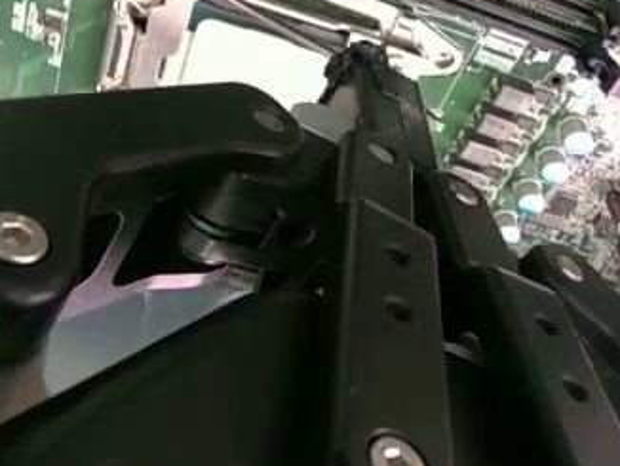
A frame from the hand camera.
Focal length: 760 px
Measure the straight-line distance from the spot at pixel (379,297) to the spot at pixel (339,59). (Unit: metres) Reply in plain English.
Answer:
The 3D distance between the spot at pixel (379,297) and the spot at pixel (339,59) comes to 0.089 m.
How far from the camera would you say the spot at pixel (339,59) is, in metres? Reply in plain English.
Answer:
The spot at pixel (339,59) appears at a camera distance of 0.163 m.
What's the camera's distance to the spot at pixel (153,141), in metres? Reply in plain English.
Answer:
Relative to the camera, the spot at pixel (153,141) sits at a depth of 0.097 m.
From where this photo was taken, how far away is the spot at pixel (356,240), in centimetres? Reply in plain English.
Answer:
From the viewpoint of this photo, the spot at pixel (356,240) is 9.3 cm away.
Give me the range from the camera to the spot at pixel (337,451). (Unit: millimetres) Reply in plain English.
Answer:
Seen from the camera, the spot at pixel (337,451) lies at a depth of 66 mm.
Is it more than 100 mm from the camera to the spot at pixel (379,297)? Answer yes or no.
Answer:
No.
